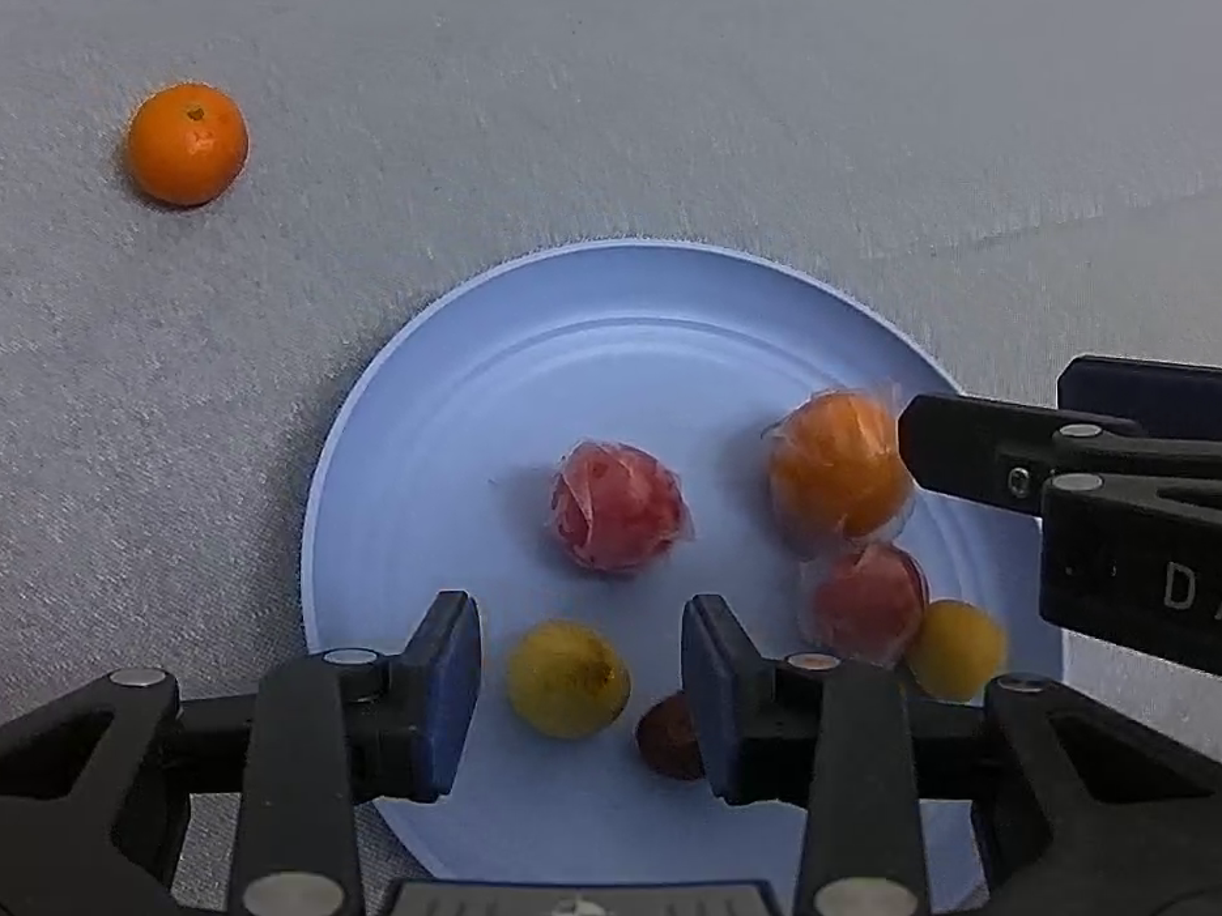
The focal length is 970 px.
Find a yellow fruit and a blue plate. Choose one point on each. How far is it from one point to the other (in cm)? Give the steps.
Yellow fruit: pixel (566, 684), depth: about 20.5 cm
Blue plate: pixel (682, 353), depth: about 28.1 cm
Offset across the image: about 8.1 cm
Depth offset = 28.1 - 20.5 = 7.6 cm
Distance = sqrt(offset across the image^2 + depth offset^2) = sqrt(8.1^2 + 7.6^2) = 11.1 cm
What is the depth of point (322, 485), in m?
0.212
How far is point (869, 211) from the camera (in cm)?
34.9
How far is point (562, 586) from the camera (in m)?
0.239
